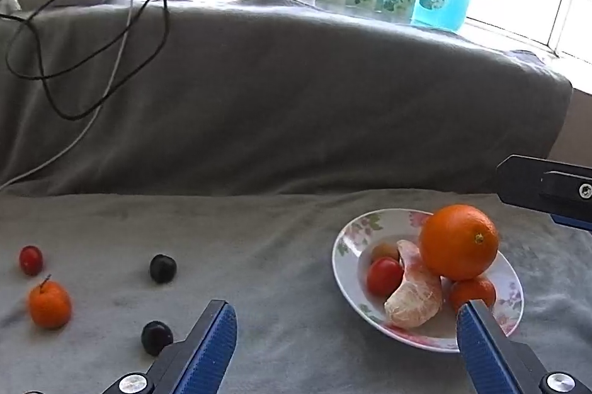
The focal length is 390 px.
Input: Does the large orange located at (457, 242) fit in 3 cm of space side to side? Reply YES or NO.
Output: NO
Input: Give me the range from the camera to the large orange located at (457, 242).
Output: 294 mm
